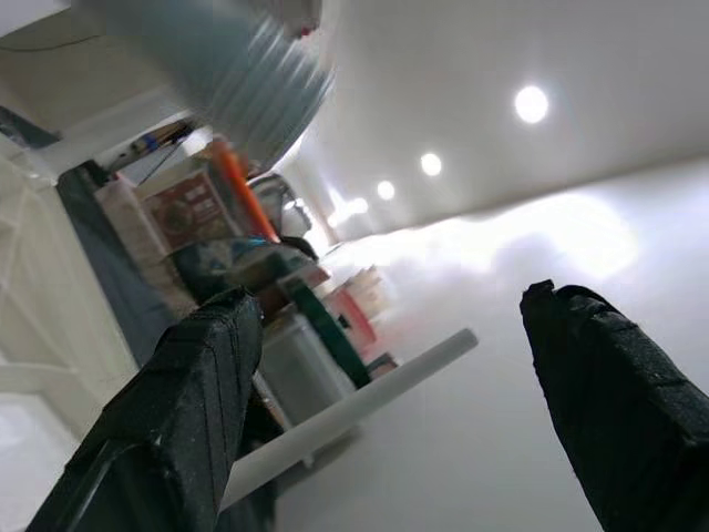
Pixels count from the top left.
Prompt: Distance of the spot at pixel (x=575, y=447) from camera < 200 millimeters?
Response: yes

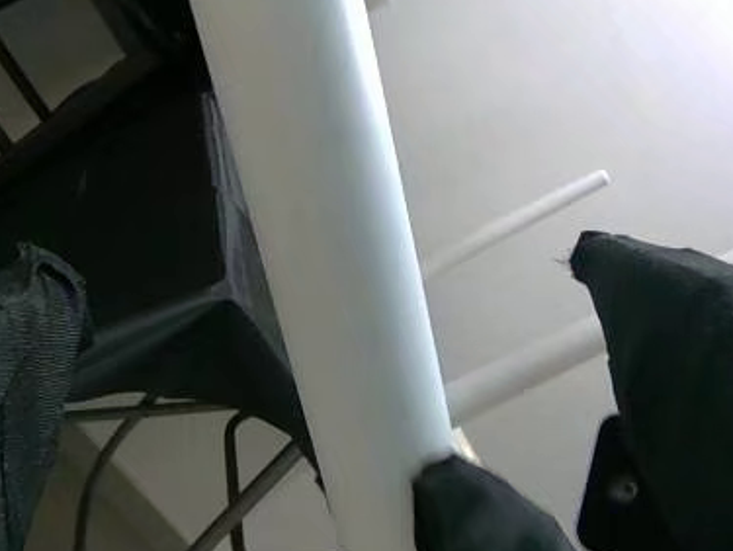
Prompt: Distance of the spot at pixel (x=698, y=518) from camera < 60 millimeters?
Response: no

